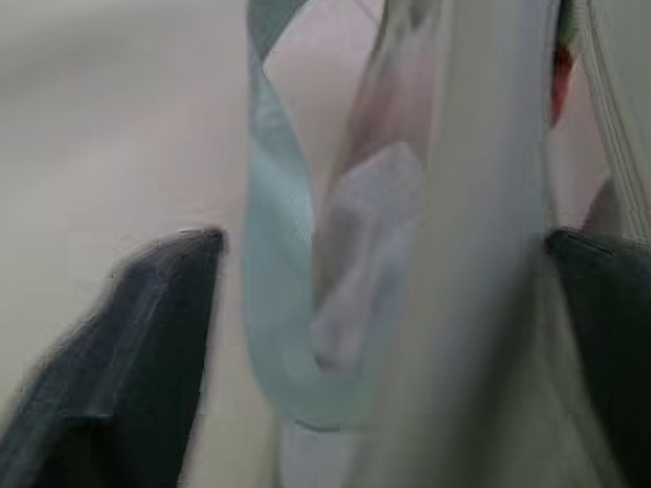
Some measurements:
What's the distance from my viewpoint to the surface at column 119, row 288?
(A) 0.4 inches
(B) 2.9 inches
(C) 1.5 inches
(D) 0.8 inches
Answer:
(B)
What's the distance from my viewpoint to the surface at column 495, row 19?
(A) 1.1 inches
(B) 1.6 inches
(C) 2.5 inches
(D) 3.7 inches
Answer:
(D)
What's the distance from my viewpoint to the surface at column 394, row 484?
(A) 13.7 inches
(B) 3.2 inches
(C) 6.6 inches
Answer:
(B)
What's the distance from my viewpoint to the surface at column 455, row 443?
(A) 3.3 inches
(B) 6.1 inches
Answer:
(A)
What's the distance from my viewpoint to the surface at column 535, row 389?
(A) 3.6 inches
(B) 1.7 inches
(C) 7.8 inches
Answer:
(A)
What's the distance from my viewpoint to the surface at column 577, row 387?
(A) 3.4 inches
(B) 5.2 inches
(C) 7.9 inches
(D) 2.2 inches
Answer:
(A)
